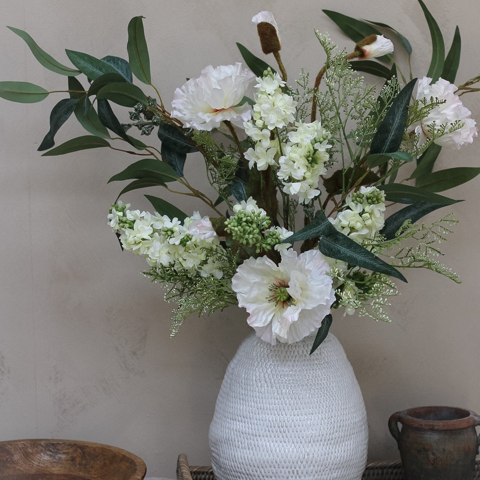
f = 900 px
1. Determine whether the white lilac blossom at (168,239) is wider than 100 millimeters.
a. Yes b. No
b
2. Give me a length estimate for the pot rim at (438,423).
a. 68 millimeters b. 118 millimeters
b
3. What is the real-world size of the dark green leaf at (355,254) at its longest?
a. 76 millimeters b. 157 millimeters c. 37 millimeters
b
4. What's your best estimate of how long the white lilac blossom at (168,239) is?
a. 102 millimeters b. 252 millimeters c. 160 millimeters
c
